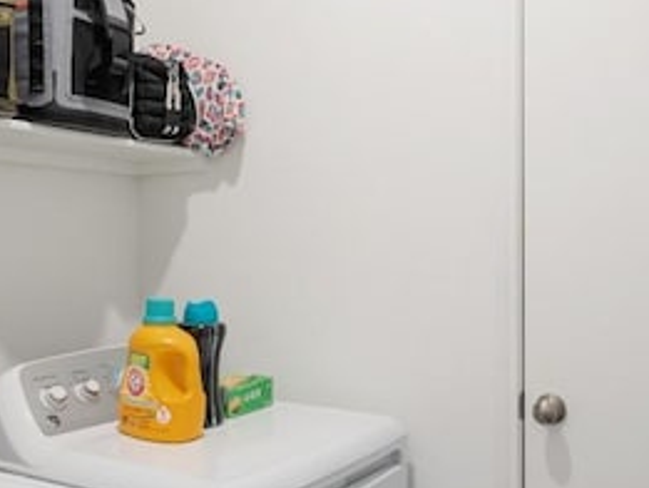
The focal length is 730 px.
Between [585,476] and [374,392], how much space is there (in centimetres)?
52

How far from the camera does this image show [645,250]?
4.89 feet

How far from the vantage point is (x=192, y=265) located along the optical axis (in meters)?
2.12

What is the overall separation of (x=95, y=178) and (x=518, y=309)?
4.11ft

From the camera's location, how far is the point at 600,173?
154 centimetres

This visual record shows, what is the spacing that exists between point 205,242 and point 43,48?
730 millimetres

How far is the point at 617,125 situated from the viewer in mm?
1520

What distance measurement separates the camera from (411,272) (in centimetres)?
177

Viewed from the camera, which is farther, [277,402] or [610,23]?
[277,402]

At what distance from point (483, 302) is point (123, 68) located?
0.99 m

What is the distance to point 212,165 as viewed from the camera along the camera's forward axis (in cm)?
208

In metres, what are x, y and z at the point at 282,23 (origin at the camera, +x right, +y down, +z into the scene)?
(-0.11, -0.59, 1.97)

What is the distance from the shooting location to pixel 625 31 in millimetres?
1508

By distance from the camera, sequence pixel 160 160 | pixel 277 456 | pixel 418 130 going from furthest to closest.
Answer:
pixel 160 160
pixel 418 130
pixel 277 456

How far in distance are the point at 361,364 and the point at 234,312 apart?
42 cm

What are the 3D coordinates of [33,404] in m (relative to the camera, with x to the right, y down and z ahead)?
(-0.62, 0.34, 1.55)

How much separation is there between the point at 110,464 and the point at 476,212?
3.09ft

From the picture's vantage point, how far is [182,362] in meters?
1.53

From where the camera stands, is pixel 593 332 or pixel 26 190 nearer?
pixel 593 332

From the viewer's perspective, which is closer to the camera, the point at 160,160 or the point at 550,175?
the point at 550,175

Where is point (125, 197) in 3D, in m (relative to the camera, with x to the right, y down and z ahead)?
(-0.60, -0.14, 2.22)

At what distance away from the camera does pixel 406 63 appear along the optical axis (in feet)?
5.81

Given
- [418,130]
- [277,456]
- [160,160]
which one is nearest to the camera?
[277,456]
